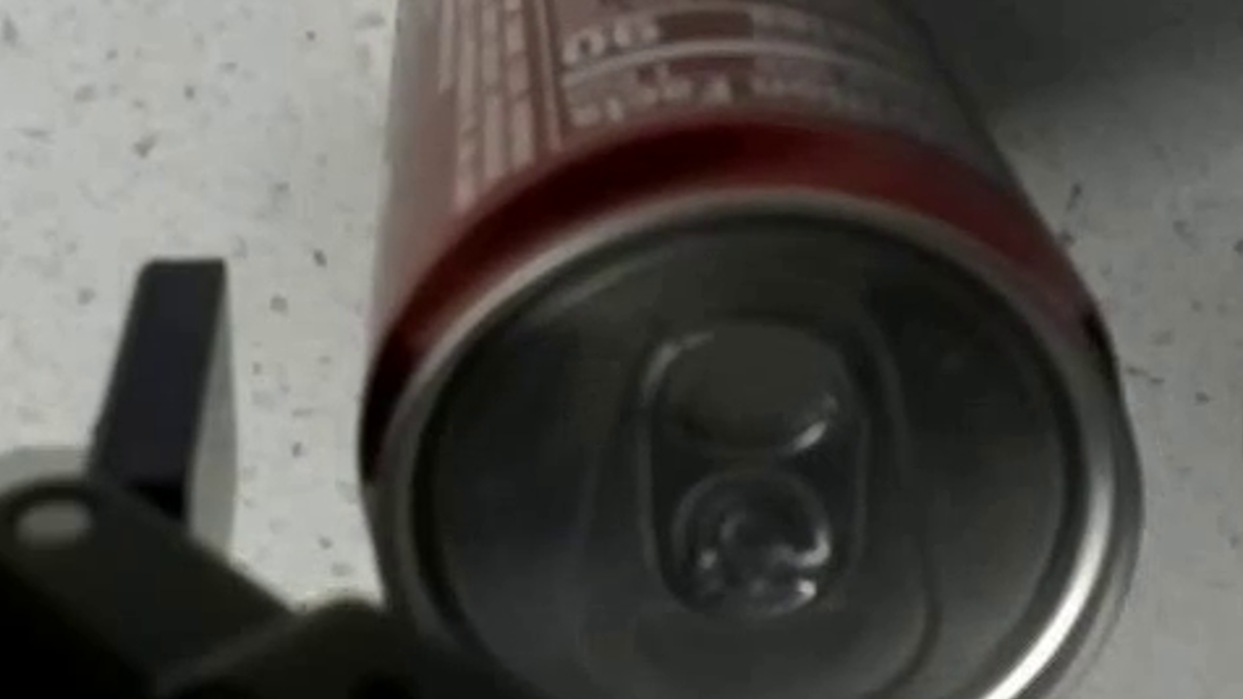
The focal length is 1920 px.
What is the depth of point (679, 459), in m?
0.139
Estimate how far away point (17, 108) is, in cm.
23.1
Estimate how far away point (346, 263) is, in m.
0.238
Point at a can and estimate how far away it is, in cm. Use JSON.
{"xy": [747, 454], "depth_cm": 13.9}
